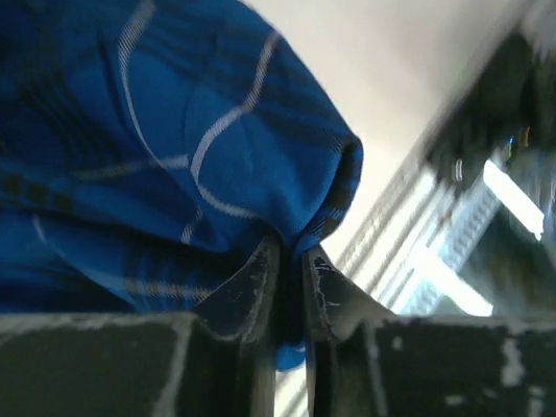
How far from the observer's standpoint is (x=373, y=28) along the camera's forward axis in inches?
15.51

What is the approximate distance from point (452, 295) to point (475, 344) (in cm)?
47.5

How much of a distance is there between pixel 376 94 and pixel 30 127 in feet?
0.982

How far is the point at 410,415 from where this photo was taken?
3.0 cm

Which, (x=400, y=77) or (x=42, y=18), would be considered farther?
(x=400, y=77)

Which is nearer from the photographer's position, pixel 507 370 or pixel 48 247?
pixel 507 370

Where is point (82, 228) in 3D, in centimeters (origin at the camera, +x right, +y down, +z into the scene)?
(-10.5, 1.1, 22.4)

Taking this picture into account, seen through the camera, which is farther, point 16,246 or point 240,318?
point 16,246

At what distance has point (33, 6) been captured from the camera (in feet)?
0.829

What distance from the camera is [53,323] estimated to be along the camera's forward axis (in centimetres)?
3.5

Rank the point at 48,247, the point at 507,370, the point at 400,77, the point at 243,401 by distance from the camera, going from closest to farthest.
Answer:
1. the point at 507,370
2. the point at 243,401
3. the point at 48,247
4. the point at 400,77

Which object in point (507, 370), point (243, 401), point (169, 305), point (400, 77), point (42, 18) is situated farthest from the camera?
point (400, 77)

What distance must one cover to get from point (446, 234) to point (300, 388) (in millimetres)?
228

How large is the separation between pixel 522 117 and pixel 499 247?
0.169 m

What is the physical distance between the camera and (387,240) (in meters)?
0.425

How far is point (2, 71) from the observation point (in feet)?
0.845

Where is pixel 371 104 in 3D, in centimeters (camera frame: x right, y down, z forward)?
(9.5, -10.5, 40.2)

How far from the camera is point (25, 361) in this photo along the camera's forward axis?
3.3cm

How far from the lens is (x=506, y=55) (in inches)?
17.09

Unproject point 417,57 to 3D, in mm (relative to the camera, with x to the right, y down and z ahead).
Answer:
(147, -159, 415)

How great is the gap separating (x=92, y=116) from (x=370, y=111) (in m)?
0.263

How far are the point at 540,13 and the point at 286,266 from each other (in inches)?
20.58

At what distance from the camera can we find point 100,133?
0.795 ft
